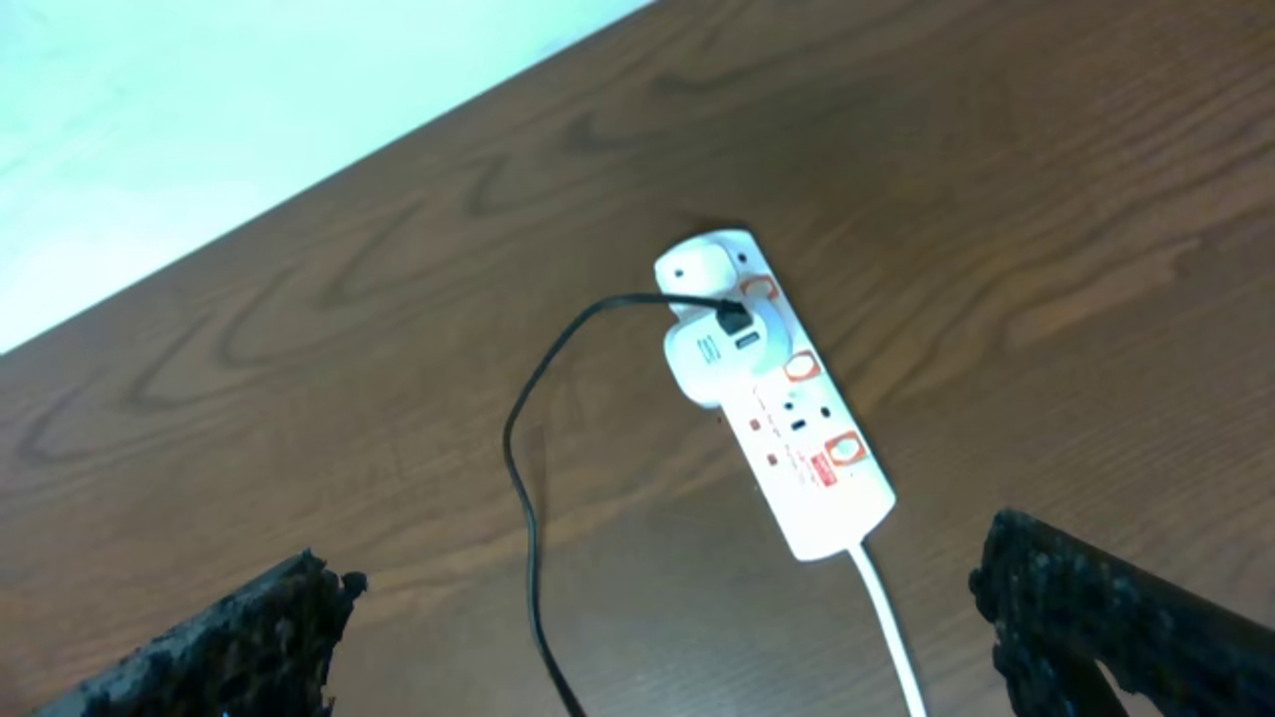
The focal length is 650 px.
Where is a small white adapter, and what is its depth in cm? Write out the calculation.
Location: (708, 359)
Edge pixels: (679, 244), (915, 671)
Apparent span = sqrt((915 - 679)^2 + (671 - 244)^2) = 488 px
True span ≈ 28.5 cm
Distance from the camera = focal length * true span / apparent span = 650 * 28.5 / 488 = 38.0 cm
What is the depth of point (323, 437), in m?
0.483
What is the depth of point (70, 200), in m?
0.466
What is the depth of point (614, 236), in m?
0.465
